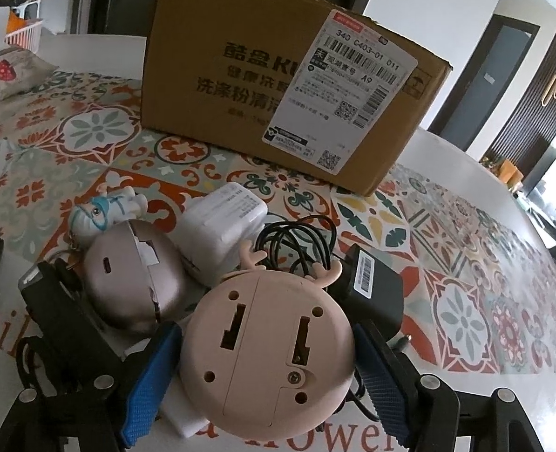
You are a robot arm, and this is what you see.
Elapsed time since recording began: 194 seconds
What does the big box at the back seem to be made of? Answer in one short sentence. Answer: It seems to be made of cardboard.
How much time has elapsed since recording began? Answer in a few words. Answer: 194 seconds
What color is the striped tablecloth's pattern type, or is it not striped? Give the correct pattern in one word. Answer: Floral
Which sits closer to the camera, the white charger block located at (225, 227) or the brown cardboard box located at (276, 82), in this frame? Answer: The white charger block.
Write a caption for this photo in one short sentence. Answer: A round gadget with little antlers sits among chargers and cables on a floral tablecloth.
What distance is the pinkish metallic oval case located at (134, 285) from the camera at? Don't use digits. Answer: Four inches.
